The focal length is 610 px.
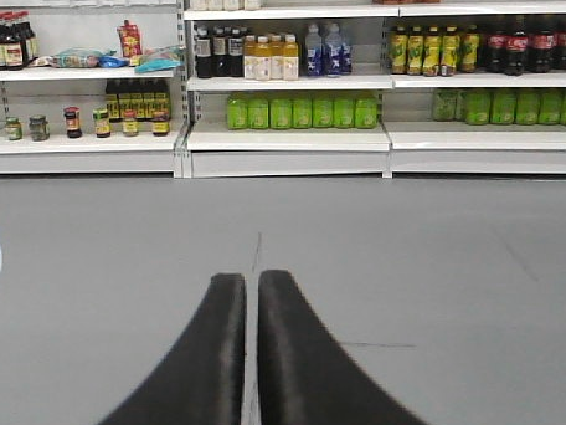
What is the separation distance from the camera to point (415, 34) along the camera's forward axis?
8.520 feet

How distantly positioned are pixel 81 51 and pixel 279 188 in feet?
3.633

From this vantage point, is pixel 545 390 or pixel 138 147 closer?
pixel 545 390

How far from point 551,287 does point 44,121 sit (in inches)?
82.24

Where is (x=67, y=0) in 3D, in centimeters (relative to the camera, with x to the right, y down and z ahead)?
(-98.7, -97.0, 271.0)

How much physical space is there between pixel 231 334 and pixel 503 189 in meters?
2.638

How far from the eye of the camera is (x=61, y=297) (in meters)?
1.852

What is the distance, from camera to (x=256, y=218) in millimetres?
2338

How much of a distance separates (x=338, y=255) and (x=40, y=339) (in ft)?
3.142

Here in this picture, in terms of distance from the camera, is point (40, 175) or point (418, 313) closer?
point (418, 313)

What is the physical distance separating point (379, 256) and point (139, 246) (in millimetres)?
821

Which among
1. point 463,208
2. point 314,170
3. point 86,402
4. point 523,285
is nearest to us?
point 86,402

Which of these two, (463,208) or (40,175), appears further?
(40,175)

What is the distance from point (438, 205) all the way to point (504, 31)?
0.823 meters

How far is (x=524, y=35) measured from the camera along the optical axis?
255.7 centimetres

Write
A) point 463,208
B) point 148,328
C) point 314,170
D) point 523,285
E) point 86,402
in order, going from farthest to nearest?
point 314,170 > point 463,208 > point 523,285 > point 148,328 > point 86,402

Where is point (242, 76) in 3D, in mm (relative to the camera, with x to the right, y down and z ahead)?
(-179, -600, 2664)

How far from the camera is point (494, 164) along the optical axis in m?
2.639

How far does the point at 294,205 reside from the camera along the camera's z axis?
7.998ft

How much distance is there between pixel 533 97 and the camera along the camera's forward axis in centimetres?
272.8

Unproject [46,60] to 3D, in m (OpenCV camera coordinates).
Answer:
(-1.058, -0.679, 2.657)

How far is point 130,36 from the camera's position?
8.943 feet

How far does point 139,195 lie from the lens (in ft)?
8.292
